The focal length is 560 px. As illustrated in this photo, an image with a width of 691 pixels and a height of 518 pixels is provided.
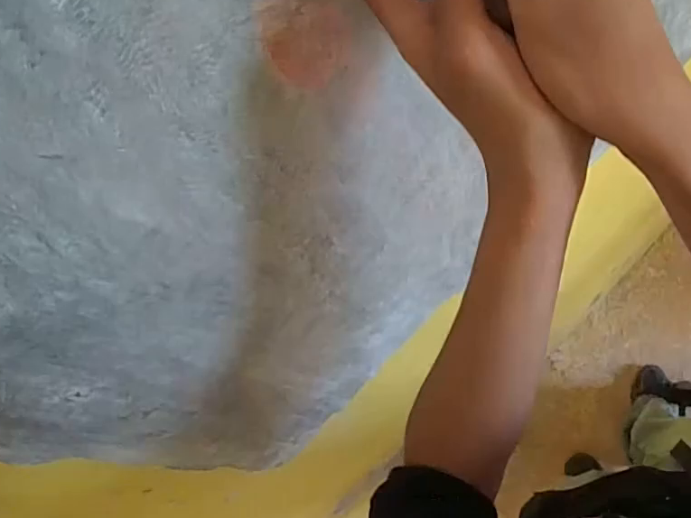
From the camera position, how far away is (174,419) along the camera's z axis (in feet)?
1.51

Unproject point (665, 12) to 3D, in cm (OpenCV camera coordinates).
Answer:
(34.1, -26.7, 48.5)

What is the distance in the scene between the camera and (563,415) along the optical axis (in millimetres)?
1429

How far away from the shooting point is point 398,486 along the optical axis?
0.35m

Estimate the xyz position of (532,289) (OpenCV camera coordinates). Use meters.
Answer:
(0.086, 0.015, 0.249)

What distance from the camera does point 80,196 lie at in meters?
0.26

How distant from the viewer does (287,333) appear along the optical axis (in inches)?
18.87

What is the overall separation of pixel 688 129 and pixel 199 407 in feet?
1.45

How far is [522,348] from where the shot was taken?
27.6 cm

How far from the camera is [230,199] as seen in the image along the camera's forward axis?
321 mm

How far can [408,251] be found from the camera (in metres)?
0.51

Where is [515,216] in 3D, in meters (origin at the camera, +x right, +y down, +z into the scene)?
(0.071, -0.017, 0.226)

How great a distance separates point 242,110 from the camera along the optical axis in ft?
0.92
